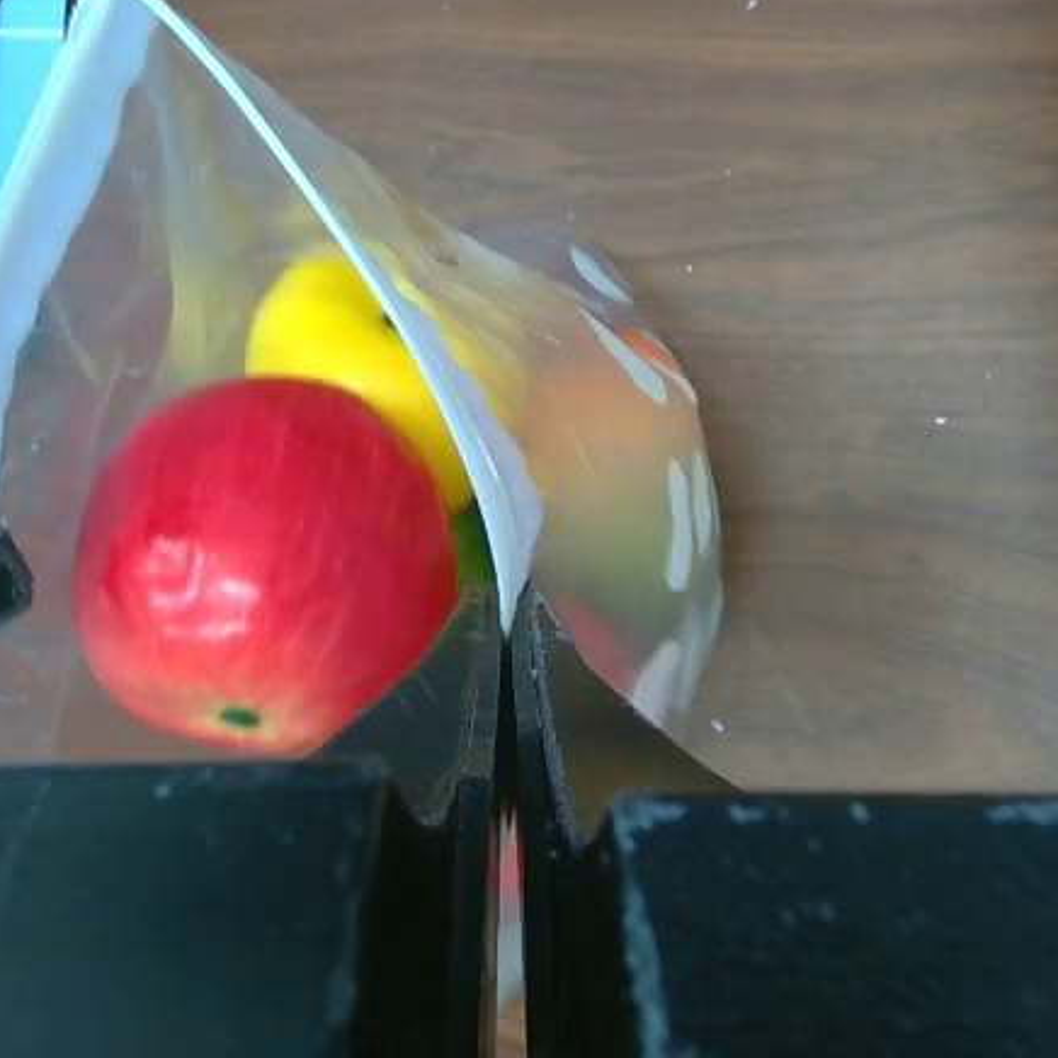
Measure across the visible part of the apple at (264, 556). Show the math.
True size ≈ 7.8 cm
Opposite edges: (118, 703), (391, 430)
Apparent size = sqrt((391 - 118)^2 + (703 - 430)^2) = 386 px
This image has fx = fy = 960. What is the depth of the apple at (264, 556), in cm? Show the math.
Distance from the camera = focal length * true size / apparent size = 960 * 7.8 / 386 = 19.4 cm
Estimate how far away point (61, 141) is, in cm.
15.7
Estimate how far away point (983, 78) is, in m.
0.32
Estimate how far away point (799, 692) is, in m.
0.35
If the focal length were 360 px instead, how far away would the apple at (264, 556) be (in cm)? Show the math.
Distance from the camera = focal length * true size / apparent size = 360 * 7.8 / 386 = 7.3 cm
